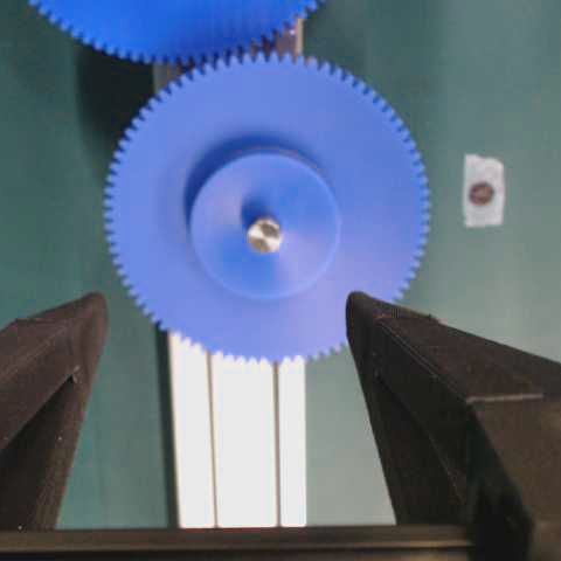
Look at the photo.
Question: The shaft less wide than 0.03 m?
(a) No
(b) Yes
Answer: b

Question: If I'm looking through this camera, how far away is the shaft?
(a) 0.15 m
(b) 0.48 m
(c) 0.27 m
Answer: c

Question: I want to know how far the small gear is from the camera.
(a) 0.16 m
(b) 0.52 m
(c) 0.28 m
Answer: c

